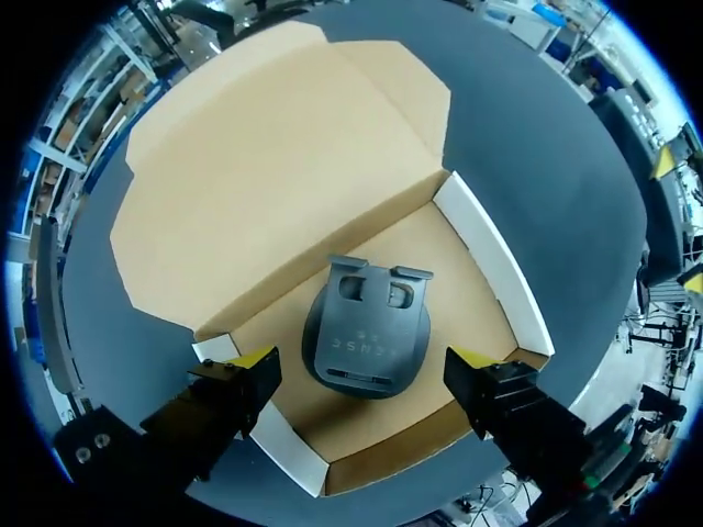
1. In terms of distance to the camera, which is greater: the lid near (265,165) or the box near (494,269)? Reply in plain English.
For the lid near (265,165) versus the box near (494,269), the deeper object is the box.
2. In terms of distance to the camera, which is greater: the stand near (365,342) or the surface at (241,368)? Reply in plain English.
For the stand near (365,342) versus the surface at (241,368), the deeper object is the stand near (365,342).
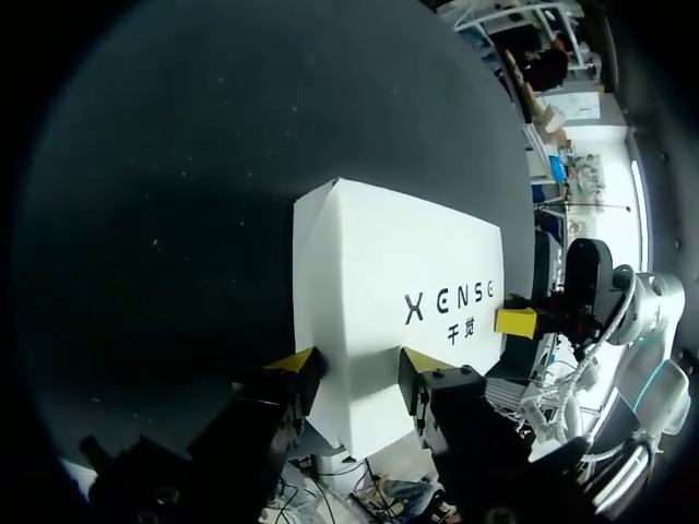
3. In terms of distance to the camera, which is greater: the surface at (540,284) or the surface at (263,301)? Reply in plain English.
For the surface at (540,284) versus the surface at (263,301), the deeper object is the surface at (540,284).
4. In terms of distance to the camera, which is greater: the surface at (425,312) or the surface at (193,335)? Reply in plain English.
For the surface at (425,312) versus the surface at (193,335), the deeper object is the surface at (425,312).
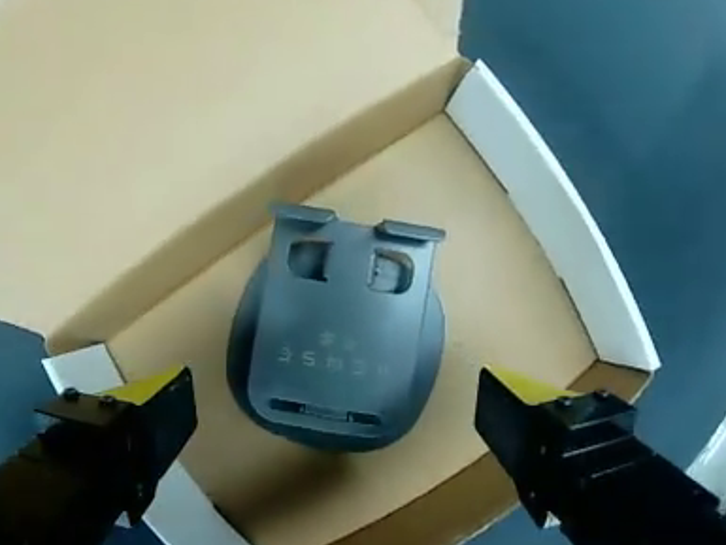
5. In terms of distance to the camera, which is greater: the surface at (166,389) or the tray near (557,246)? Reply in plain English.
For the surface at (166,389) versus the tray near (557,246), the deeper object is the tray near (557,246).
